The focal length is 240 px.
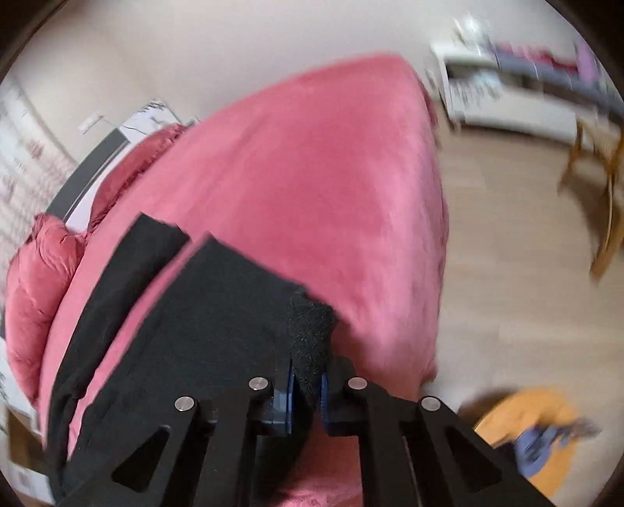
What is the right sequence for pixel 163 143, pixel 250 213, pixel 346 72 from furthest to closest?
pixel 163 143 → pixel 346 72 → pixel 250 213

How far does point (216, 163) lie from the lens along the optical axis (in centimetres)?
41.9

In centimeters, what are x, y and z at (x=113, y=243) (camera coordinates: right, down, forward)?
(-54.0, -8.0, 50.8)

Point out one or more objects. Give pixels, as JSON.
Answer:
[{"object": "white shelf", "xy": [526, 97]}, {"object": "garment", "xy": [187, 312]}]

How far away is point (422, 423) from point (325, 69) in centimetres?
102.9

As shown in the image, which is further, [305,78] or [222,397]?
[305,78]

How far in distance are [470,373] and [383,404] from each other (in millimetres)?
612

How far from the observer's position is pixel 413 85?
36.4 cm

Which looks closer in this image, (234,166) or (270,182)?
(270,182)

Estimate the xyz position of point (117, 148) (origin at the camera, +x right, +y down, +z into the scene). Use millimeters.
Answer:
(-1522, -993, 1290)

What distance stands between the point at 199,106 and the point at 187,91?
7.92 inches

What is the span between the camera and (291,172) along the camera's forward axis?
10.86 inches

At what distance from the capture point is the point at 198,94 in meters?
1.426

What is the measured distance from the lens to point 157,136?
0.889 m

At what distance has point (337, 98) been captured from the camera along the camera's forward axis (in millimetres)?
400

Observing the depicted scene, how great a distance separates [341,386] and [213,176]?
416 mm

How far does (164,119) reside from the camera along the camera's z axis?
1.568 meters

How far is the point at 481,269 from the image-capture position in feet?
1.947
